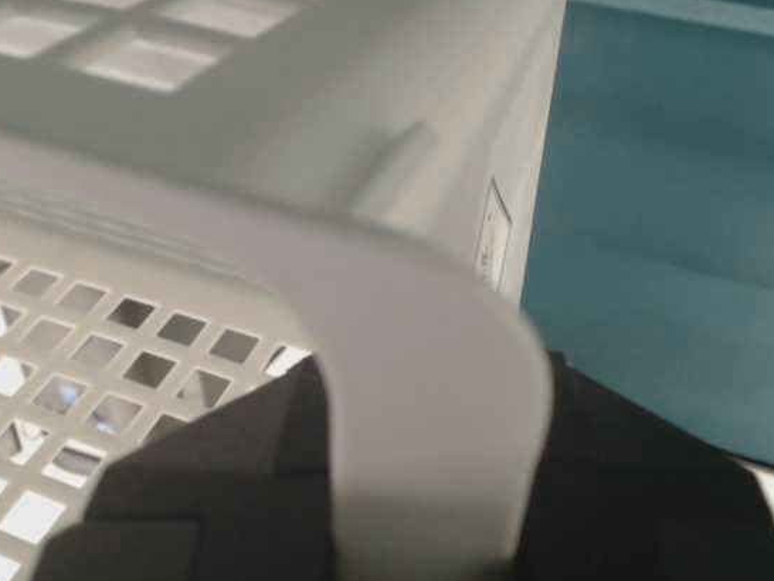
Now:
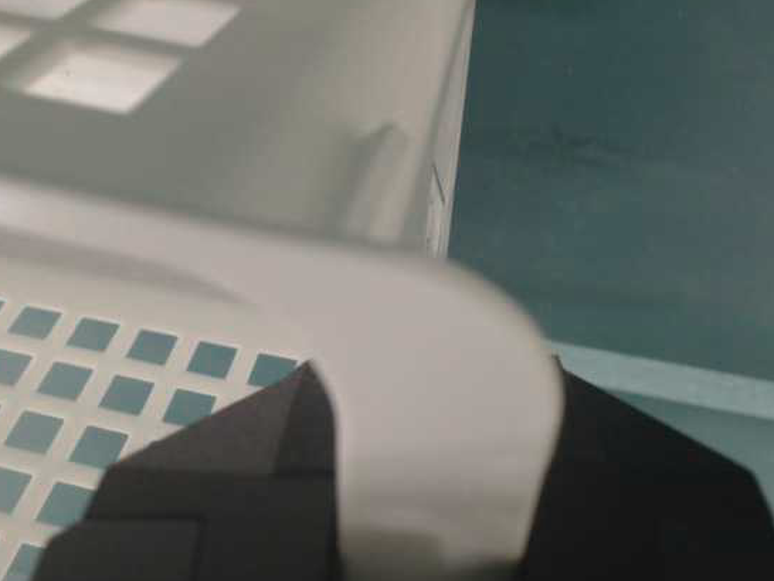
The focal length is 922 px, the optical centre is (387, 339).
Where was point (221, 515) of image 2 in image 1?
on the gripper
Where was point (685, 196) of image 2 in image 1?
out of view
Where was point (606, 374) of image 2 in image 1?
[760, 26]
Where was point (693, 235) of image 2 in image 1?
out of view
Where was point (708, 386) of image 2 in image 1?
out of view
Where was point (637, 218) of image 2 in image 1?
out of view
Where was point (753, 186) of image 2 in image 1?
out of view
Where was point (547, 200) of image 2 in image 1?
out of view
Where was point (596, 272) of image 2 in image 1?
out of view
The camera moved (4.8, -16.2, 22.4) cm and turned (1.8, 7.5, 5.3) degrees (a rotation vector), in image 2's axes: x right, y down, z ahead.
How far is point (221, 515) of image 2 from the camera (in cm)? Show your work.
Same point in image 1: it moves with the camera, so can't triangulate
Estimated depth ≈ 9.1 cm
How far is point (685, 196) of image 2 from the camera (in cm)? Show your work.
Same point in image 1: out of view, so can't triangulate
Estimated depth ≈ 21.7 cm
